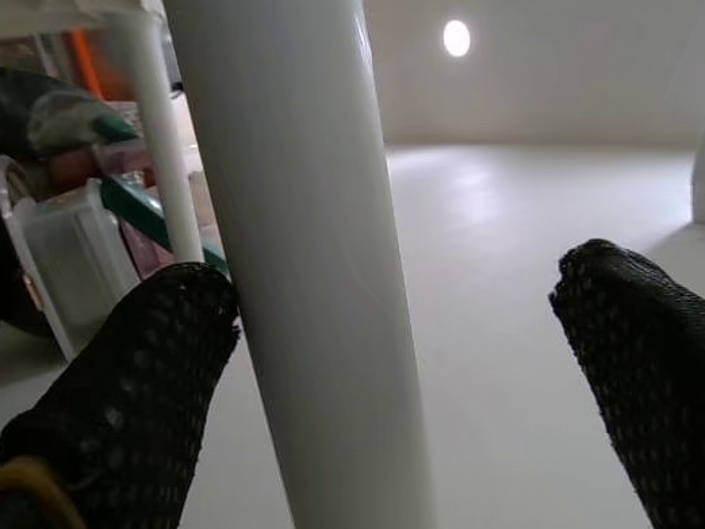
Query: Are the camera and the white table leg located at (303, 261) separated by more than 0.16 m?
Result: Nope.
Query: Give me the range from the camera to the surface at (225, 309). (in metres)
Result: Approximately 0.095 m.
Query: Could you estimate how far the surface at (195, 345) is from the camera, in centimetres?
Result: Approximately 8.5 cm.
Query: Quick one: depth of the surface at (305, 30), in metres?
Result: Approximately 0.077 m.
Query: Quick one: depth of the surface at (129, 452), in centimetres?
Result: Approximately 6.4 cm.
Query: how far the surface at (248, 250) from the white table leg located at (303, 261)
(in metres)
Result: Approximately 0.010 m.
